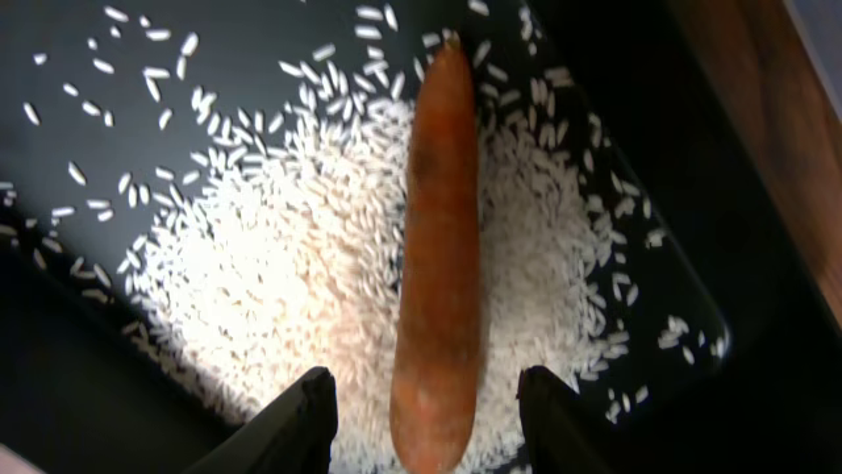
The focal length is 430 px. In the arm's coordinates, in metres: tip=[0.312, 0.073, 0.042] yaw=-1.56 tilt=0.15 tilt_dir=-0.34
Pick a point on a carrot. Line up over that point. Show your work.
Carrot: pixel (440, 324)
Spot straight below the gripper: (415, 330)
Offset right in the picture ≈ 0.007 m
Offset up in the picture ≈ 0.002 m
Picture right, in the arm's axes = (cos(yaw), sin(yaw)) = (cos(-1.56), sin(-1.56)) = (0.011, -1.000)
Picture up, in the arm's axes = (-sin(yaw), cos(yaw)) = (1.000, 0.011)
Move = offset right * picture right + offset up * picture up = 0.007 * (0.011, -1.000) + 0.002 * (1.000, 0.011) = (0.002, -0.007) m
New position = tip + move = (0.312, 0.073) + (0.002, -0.007) = (0.314, 0.066) m
Distance to move = sqrt(0.002^2 + (-0.007)^2) = 0.007 m
Lined up before moving (within 0.02 m)? 0.007 < 0.02, so yes
